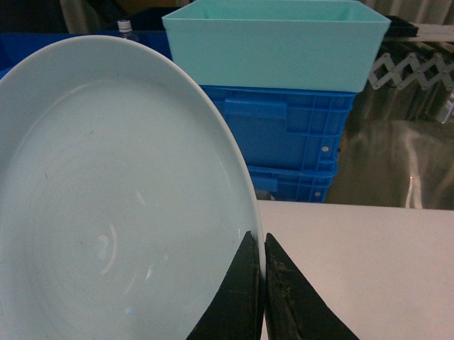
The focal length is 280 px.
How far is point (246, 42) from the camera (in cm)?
41.7
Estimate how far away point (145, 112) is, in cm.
12.4
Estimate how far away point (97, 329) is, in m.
0.124
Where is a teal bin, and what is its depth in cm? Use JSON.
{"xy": [274, 44], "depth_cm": 41.3}
